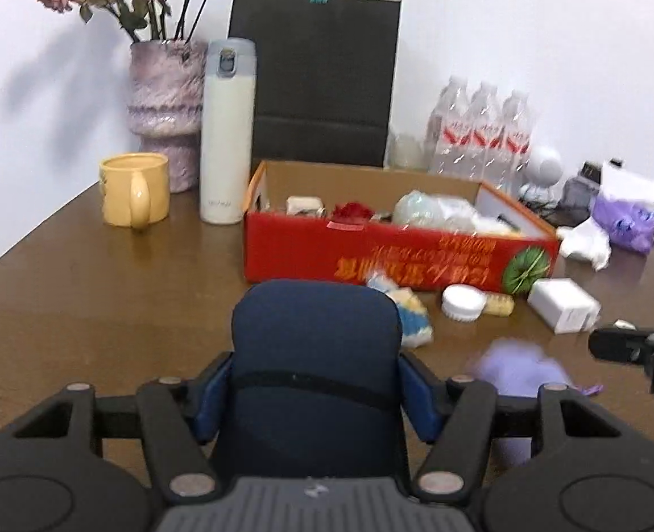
From the camera's point of view, which is nearer: the surface at [455, 184] or the surface at [304, 467]?
The surface at [304, 467]

Which is at a greater distance from the camera, the surface at [329, 8] or the surface at [156, 259]?
The surface at [329, 8]

How far are the surface at [630, 126] and the surface at [455, 184] from each other? Round it.
Approximately 55 centimeters

Find the depth of the surface at [630, 126]. Round it.
Approximately 75 centimeters

Please tell me the depth of the surface at [49, 219] as seen from the camera. Round it.
Approximately 50 centimeters

How far off is the surface at [408, 119] from whoever took this picture? Round it.
Approximately 73 centimeters

If I drew a straight line from the surface at [329, 8] to the surface at [304, 467], how long would it be? Round it.
Approximately 62 centimeters

